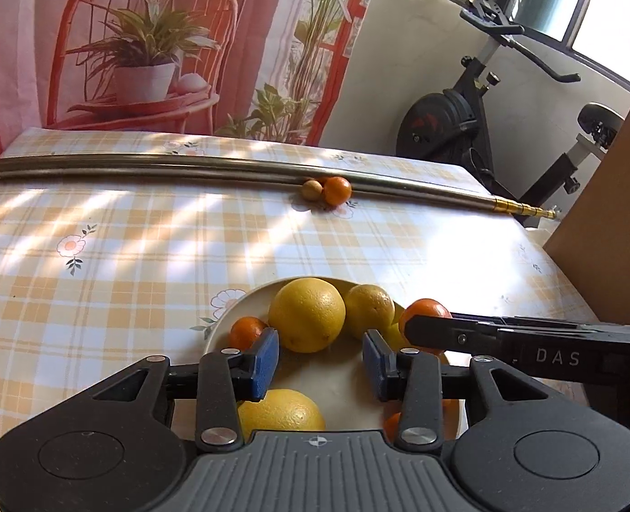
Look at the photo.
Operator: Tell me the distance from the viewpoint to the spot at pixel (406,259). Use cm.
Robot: 38.1 cm
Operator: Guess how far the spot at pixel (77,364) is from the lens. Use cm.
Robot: 18.8 cm
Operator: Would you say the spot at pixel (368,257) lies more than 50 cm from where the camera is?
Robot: no
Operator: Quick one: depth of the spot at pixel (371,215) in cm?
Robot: 43.1 cm
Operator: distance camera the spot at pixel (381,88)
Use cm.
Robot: 140.7 cm
